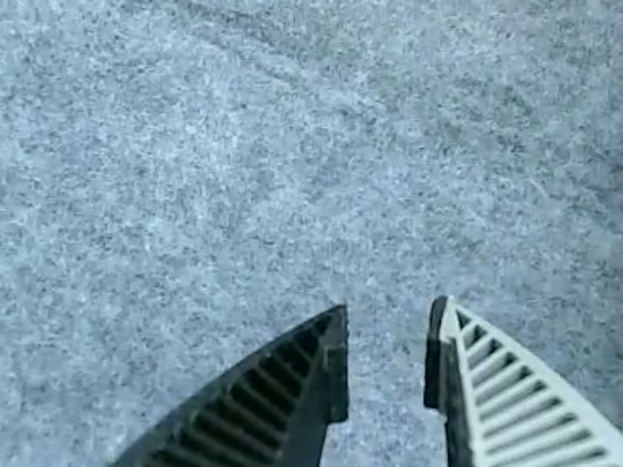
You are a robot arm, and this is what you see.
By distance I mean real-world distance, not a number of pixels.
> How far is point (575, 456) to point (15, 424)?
~10.9 cm
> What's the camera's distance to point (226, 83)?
~16.8 cm
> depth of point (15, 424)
~15.1 cm
